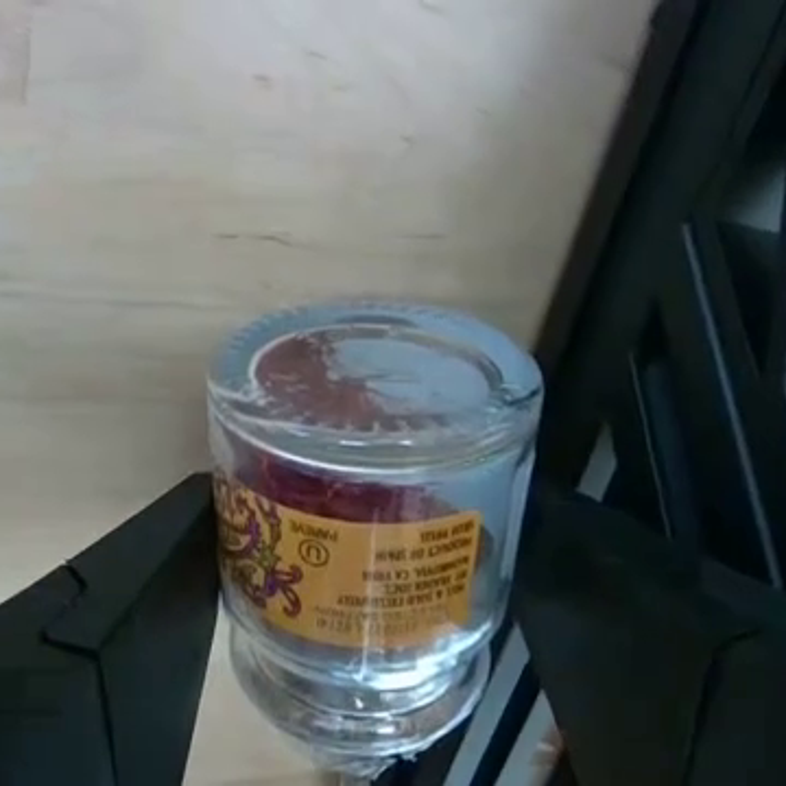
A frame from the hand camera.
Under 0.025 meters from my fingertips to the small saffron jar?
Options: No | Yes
No
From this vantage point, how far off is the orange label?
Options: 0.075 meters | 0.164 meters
0.075 meters
